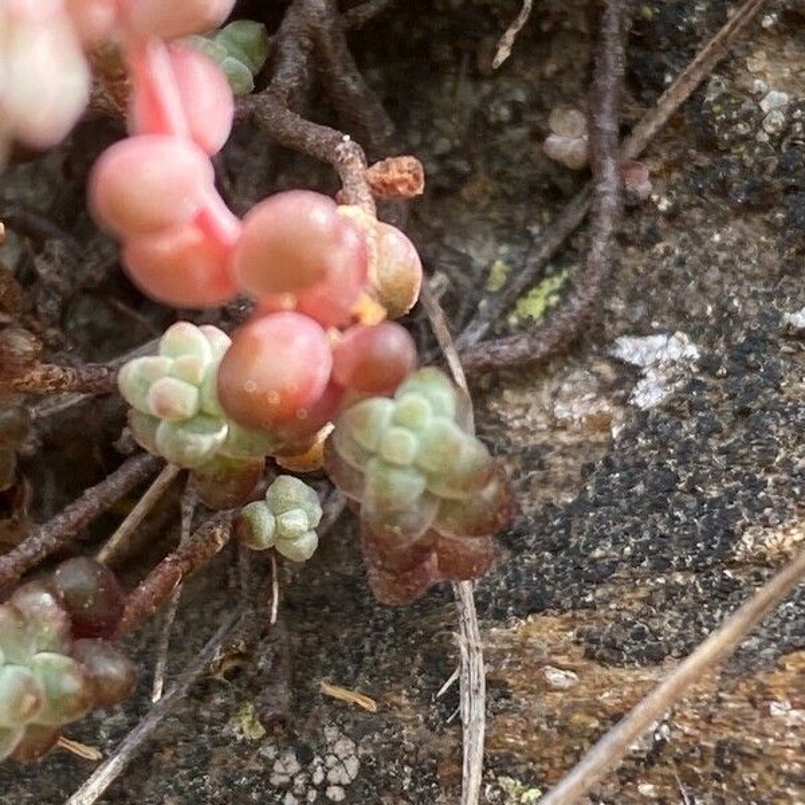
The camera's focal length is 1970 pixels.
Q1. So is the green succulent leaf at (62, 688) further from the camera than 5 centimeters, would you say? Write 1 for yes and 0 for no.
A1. 1

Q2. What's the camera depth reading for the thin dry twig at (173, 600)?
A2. Around 13.8 centimeters.

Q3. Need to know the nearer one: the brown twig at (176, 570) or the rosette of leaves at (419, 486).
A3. The rosette of leaves.

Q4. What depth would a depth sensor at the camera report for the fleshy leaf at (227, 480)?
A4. Around 11.7 centimeters.

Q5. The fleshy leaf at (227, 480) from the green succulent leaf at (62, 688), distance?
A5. Around 1.6 centimeters.

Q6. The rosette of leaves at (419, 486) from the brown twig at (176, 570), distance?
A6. Around 2.9 centimeters.

